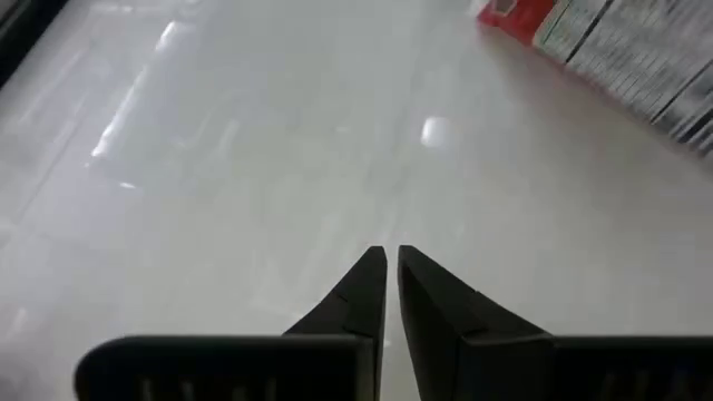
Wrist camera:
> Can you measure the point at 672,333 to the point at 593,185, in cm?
6.6 centimetres
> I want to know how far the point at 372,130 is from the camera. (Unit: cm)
19.5 centimetres
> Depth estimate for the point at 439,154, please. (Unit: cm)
18.3 centimetres
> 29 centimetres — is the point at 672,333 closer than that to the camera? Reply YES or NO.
YES
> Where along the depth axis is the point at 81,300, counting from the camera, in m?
0.184 metres
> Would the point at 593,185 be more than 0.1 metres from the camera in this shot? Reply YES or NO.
YES
